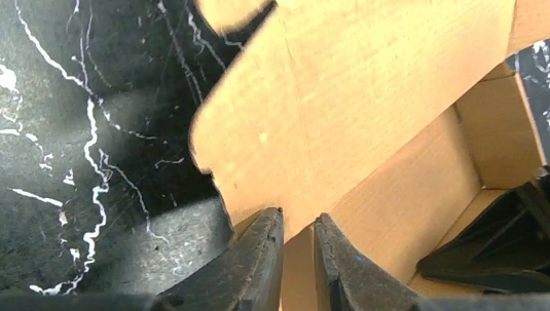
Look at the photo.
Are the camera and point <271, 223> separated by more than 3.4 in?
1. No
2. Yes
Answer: 2
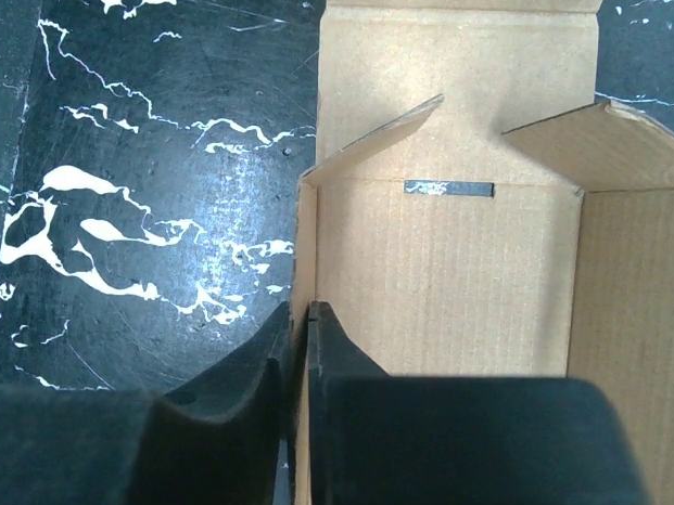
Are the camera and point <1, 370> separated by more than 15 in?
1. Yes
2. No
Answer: 2
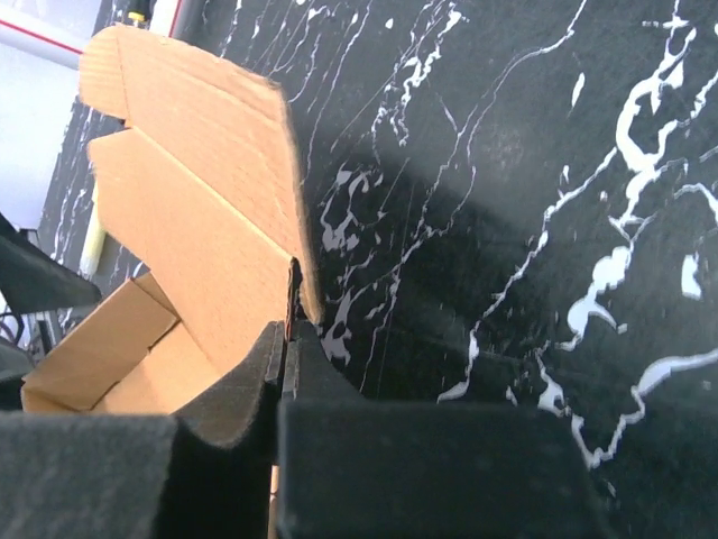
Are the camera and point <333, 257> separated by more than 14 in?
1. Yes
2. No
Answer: 2
